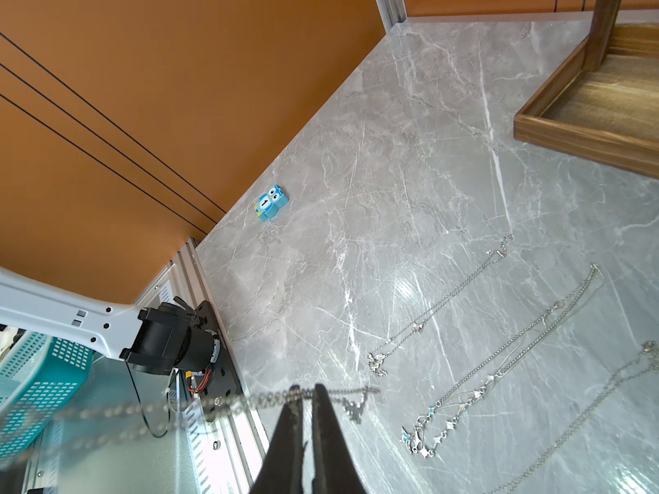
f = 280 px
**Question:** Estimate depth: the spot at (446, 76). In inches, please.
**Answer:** 20.1 inches

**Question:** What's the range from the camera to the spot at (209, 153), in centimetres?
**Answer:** 60.9 centimetres

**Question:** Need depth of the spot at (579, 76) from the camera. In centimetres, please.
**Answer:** 39.0 centimetres

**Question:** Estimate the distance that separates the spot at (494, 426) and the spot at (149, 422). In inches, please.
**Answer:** 21.1 inches

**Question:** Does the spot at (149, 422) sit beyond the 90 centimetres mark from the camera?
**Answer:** no

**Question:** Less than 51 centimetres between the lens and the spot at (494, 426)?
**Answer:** yes

